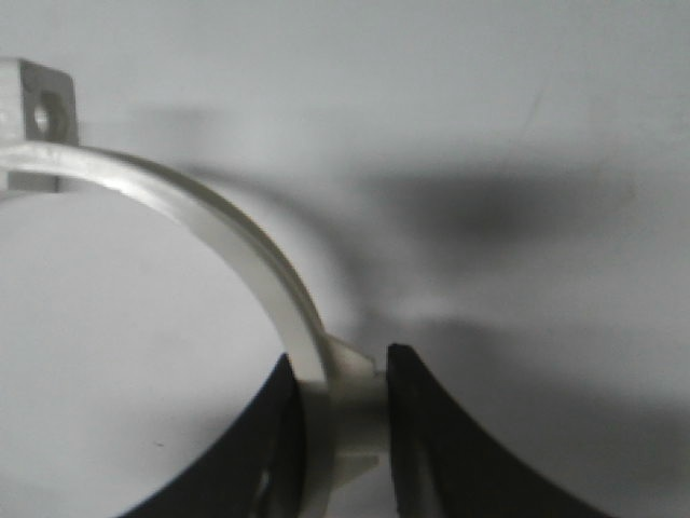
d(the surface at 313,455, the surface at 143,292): 4 in
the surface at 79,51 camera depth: 6 in
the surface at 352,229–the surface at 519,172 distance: 2 in
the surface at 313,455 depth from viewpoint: 3 in
